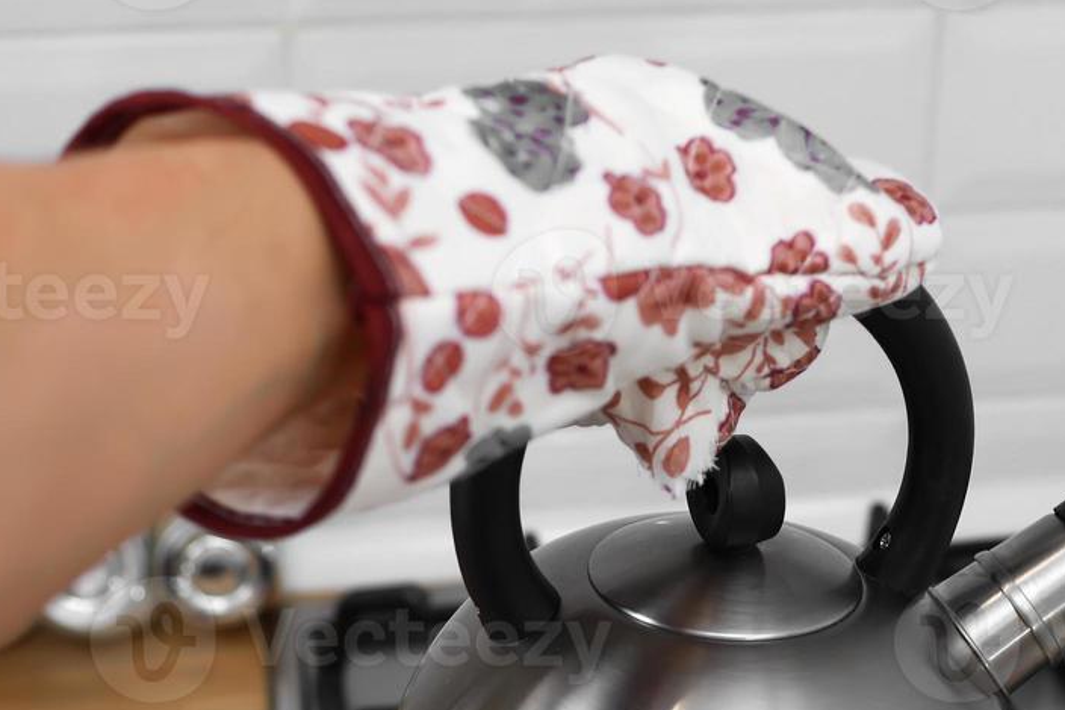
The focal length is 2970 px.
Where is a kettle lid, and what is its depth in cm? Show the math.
Position in the image: (725, 580)
Edge pixels: (592, 569), (863, 591)
Size in the image = sqrt((863 - 592)**2 + (591 - 569)**2) = 272 px
True size ~ 8.5 cm
Distance = focal length * true size / size in the image = 2970 * 8.5 / 272 = 92.8 cm
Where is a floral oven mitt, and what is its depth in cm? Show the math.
Position in the image: (560, 271)
Edge pixels: (73, 144), (934, 211)
Size in the image = sqrt((934 - 73)**2 + (211 - 144)**2) = 864 px
True size ~ 23.9 cm
Distance = focal length * true size / size in the image = 2970 * 23.9 / 864 = 82.2 cm
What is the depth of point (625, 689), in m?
0.898
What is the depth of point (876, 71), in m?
1.351
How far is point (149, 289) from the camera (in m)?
0.760
